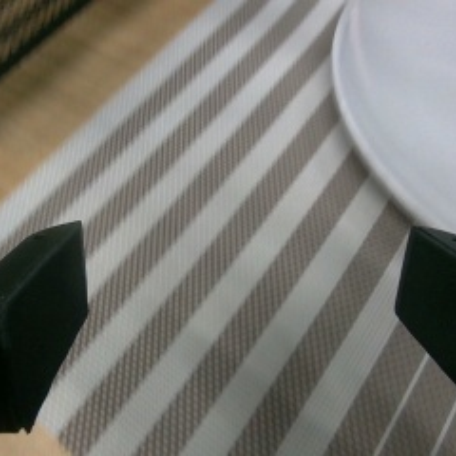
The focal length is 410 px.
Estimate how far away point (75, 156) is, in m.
0.180
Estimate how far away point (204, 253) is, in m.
0.154
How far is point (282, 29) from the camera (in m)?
0.205
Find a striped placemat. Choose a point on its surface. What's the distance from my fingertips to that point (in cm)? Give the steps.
Where the fingertips would meet: at (233, 251), depth ≈ 11.2 cm
Striped placemat: at (247, 356), depth ≈ 13.5 cm
Forward = object depth − fingertip depth = 13.5 − 11.2 = 2.3 cm
Right of the fingertips ≈ 0.7 cm
Down from the fingertips ≈ 3.6 cm
Distance = √(forward² + right² + down²) = √(2.3² + 0.7² + 3.6²) = 4.3 cm
